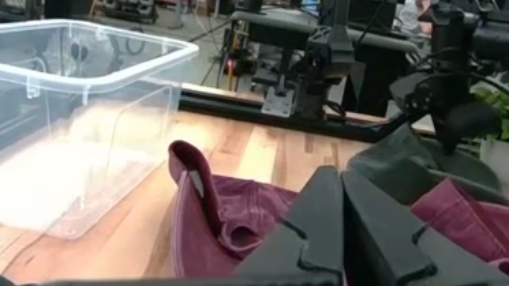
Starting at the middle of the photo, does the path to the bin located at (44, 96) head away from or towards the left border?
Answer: Towards
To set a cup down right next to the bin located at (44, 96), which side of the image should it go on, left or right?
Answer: Left
